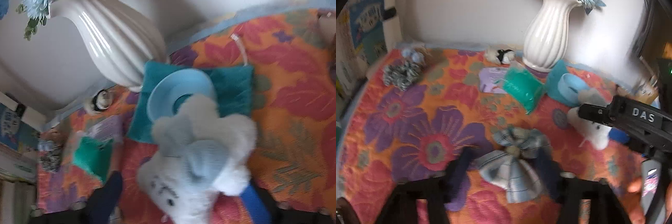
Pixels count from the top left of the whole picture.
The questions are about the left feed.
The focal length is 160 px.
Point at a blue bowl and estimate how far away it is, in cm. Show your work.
Position in the image: (179, 93)
Endpoints: (146, 105), (210, 78)
Size in pixels = sqrt((210 - 146)^2 + (105 - 78)^2) = 69 px
Real size: about 6.9 cm
Distance from the camera = focal length * real size / size in pixels = 160 * 6.9 / 69 = 16.0 cm
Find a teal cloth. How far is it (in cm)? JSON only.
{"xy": [233, 85], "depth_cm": 14.0}
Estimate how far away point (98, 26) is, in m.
0.126
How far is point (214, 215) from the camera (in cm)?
10.9
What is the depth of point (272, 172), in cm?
10.3
